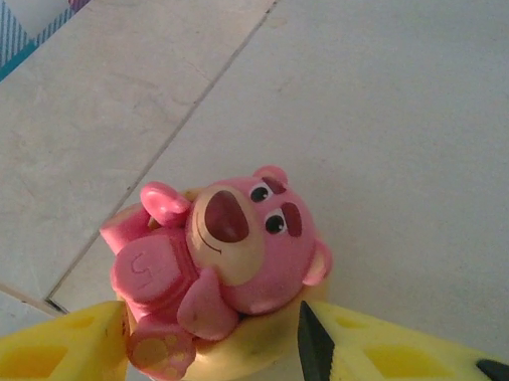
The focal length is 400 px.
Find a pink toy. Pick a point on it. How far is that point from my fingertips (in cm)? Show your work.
Where the fingertips would meet: pixel (214, 322), depth ≈ 9.3 cm
Pink toy: pixel (234, 252), depth ≈ 9.5 cm
Ahead = object depth − fingertip depth = 9.5 − 9.3 = 0.2 cm
Right of the fingertips ≈ 0.5 cm
Down from the fingertips ≈ -1.6 cm
Total distance = √(ahead² + right² + down²) = √(0.2² + 0.5² + (-1.6)²) = 1.7 cm
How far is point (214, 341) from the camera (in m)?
0.100
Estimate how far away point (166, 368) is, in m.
0.091
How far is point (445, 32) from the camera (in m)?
0.378
